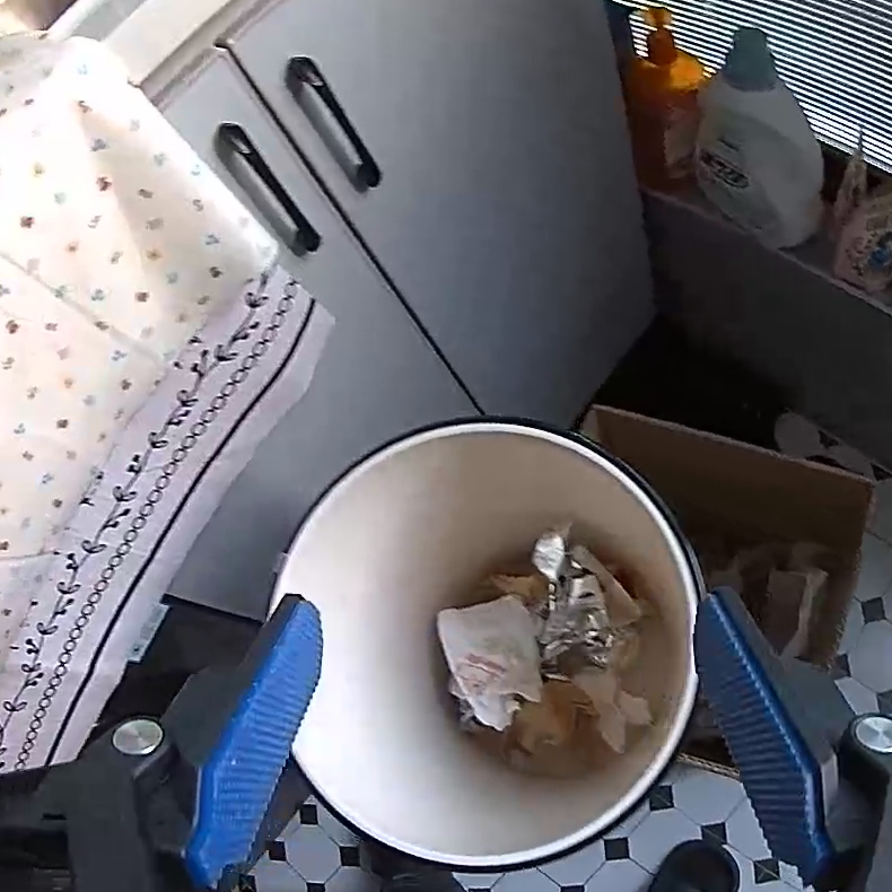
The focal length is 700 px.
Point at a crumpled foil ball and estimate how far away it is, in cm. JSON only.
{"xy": [573, 617], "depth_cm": 52.2}
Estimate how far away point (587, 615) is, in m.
0.52
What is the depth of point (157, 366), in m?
0.38
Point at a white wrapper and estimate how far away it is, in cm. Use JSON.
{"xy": [493, 656], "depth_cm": 51.3}
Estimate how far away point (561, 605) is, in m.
0.52
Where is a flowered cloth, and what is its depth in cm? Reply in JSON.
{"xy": [31, 323], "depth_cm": 30.2}
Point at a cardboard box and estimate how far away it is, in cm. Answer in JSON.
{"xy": [764, 504], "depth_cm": 67.7}
